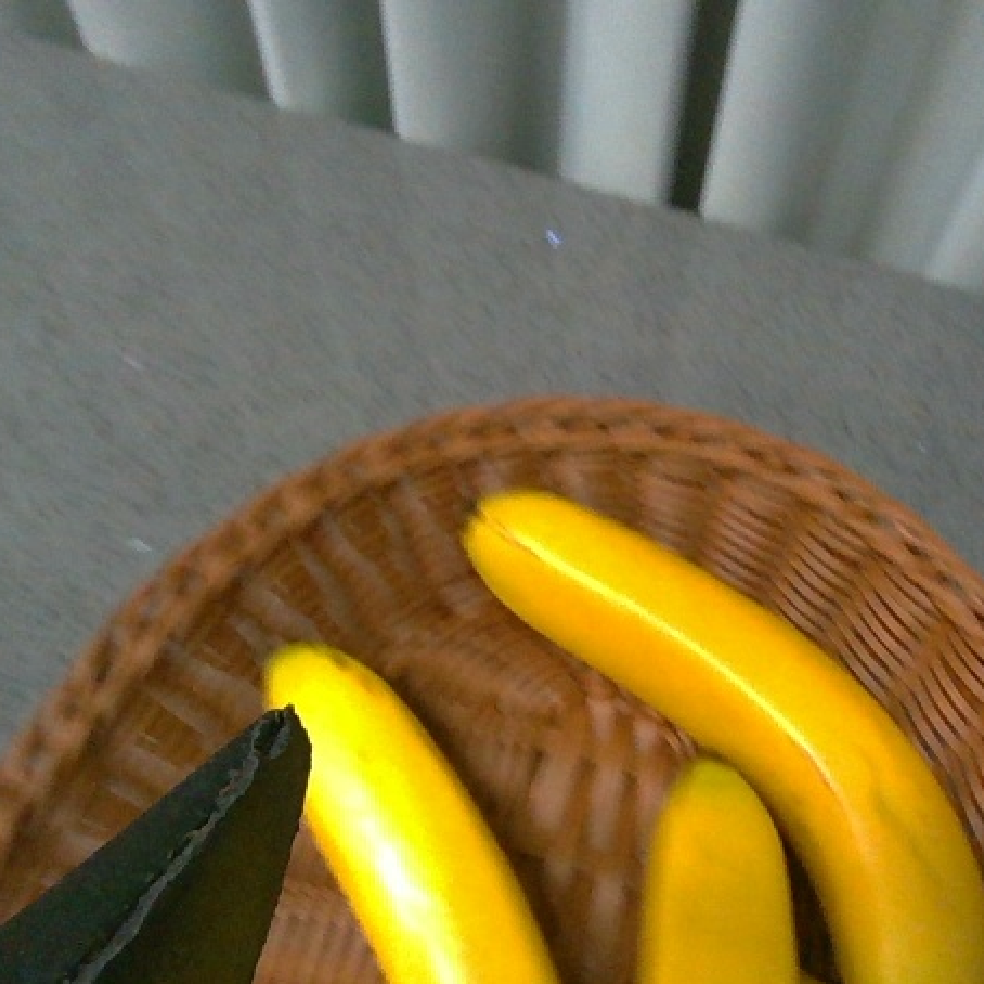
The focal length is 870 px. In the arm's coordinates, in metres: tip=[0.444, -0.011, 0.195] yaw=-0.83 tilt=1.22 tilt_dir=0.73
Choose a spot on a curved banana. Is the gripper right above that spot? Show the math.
Curved banana: pixel (718, 943)
Where the gripper would land: (574, 982)
Offset right in the picture ≈ 0.030 m
Offset up in the picture ≈ 0.005 m
Picture right, in the arm's axes = (cos(yaw), sin(yaw)) = (cos(-0.83), sin(-0.83)) = (0.675, -0.738)
Picture up, in the arm's axes = (-sin(yaw), cos(yaw)) = (0.738, 0.675)
Move = offset right × picture right + offset up × picture up = 0.030 × (0.675, -0.738) + 0.005 × (0.738, 0.675) = (0.024, -0.019) m
New position = tip + move = (0.444, -0.011) + (0.024, -0.019) = (0.468, -0.030) m
Length of the move = √(0.024² + (-0.019)²) = 0.031 m
Lined up (within 0.02 m)? 0.031 ≥ 0.02, so no
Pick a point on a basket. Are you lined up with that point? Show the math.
Basket: pixel (345, 558)
Where the gripper would land: (574, 982)
Offset right in the picture ≈ -0.068 m
Offset up in the picture ≈ 0.108 m
Picture right, in the arm's axes = (cos(yaw), sin(yaw)) = (cos(-0.83), sin(-0.83)) = (0.675, -0.738)
Picture up, in the arm's axes = (-sin(yaw), cos(yaw)) = (0.738, 0.675)
Move = offset right × picture right + offset up × picture up = -0.068 × (0.675, -0.738) + 0.108 × (0.738, 0.675) = (0.034, 0.123) m
New position = tip + move = (0.444, -0.011) + (0.034, 0.123) = (0.478, 0.112) m
Length of the move = √(0.034² + 0.123²) = 0.128 m
Lined up (within 0.02 m)? 0.128 ≥ 0.02, so no
